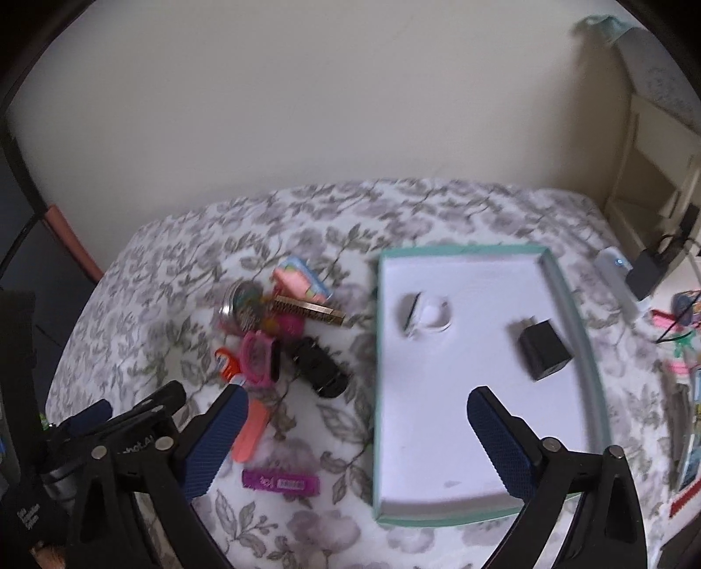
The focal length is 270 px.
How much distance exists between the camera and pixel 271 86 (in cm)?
36.6

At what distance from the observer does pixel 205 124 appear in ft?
1.43

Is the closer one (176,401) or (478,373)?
(176,401)

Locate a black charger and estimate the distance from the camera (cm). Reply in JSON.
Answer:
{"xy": [543, 350], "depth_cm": 21.4}

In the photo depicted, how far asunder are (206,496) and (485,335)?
0.36 metres

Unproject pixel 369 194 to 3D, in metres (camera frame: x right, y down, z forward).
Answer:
(0.027, -0.209, 0.461)

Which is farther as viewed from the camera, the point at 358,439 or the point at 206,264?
the point at 206,264

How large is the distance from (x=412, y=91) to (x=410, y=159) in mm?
138

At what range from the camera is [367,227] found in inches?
15.92

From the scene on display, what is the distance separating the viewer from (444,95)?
1.114 ft

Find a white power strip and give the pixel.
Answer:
(616, 280)

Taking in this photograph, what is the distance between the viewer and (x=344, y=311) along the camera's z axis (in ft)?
1.06

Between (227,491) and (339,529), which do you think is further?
(227,491)

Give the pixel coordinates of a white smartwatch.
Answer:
(427, 313)

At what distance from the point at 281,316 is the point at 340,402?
0.11m

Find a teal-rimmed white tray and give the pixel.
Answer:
(596, 377)

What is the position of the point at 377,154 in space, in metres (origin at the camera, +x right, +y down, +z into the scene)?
(0.041, -0.296, 0.456)

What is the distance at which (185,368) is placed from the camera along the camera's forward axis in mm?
314

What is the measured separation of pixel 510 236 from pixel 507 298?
0.12 metres

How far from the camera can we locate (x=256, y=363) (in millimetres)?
302

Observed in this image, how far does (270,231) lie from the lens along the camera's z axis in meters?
0.45
